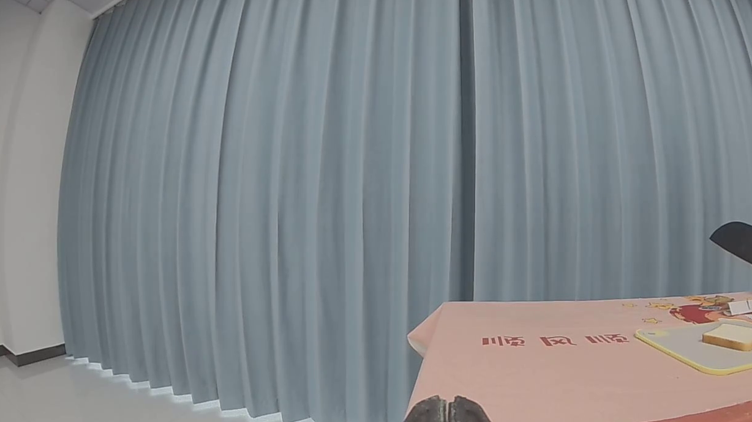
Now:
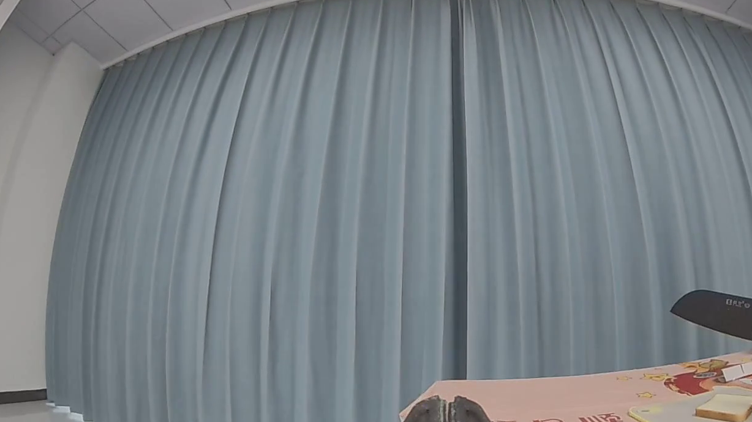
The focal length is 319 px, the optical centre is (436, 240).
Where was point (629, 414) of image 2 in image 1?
[635, 336]
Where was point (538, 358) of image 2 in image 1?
[544, 282]
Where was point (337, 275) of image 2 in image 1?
[344, 203]
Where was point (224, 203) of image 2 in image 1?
[226, 138]
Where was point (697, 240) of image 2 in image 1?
[709, 178]
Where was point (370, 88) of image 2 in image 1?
[372, 12]
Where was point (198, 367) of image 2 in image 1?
[210, 303]
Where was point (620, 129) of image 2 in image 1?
[635, 59]
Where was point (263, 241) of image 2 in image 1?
[267, 173]
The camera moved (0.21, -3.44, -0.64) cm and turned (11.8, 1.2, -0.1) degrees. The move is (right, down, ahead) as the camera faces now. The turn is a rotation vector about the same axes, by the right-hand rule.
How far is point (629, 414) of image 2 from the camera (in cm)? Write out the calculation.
Match in image 1: (635, 336)
Lens distortion: too large to triangulate
Estimated depth ≈ 42.5 cm
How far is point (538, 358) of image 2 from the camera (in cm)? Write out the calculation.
Match in image 1: (544, 282)
Lens distortion: too large to triangulate
Estimated depth ≈ 124.4 cm
